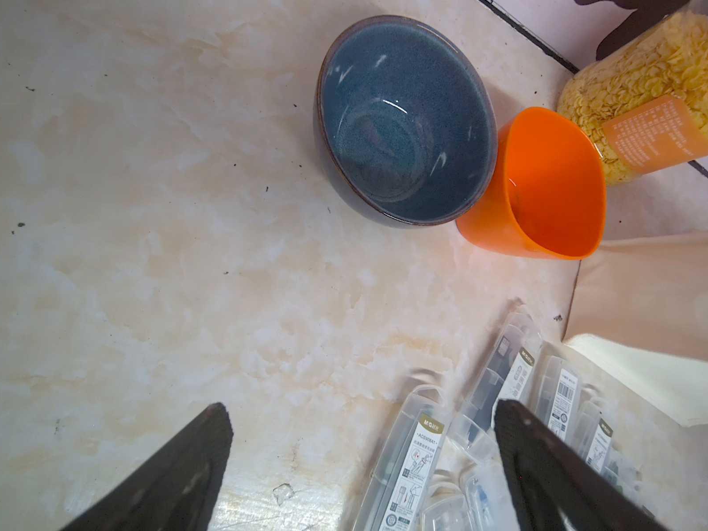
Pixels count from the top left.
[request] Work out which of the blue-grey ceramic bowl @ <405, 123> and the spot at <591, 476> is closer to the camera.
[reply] The spot at <591, 476>
